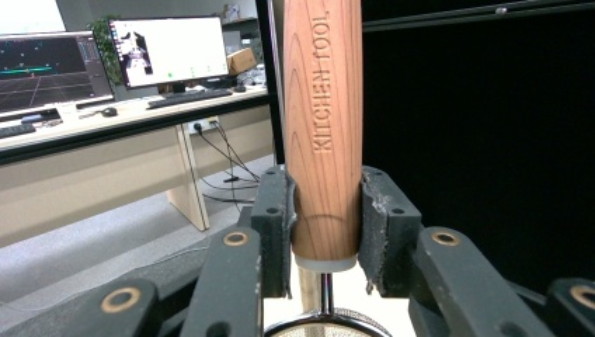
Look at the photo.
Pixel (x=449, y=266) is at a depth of 6.2 cm.
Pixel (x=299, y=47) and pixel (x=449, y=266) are 6.9 cm apart.
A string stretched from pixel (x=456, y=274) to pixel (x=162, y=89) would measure 219.9 cm.
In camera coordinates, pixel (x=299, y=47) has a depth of 8.9 cm.
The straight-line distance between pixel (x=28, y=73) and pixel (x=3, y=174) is 58.4 cm.
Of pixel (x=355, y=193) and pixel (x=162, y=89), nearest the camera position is pixel (x=355, y=193).
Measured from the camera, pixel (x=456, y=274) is 6.0 cm away.
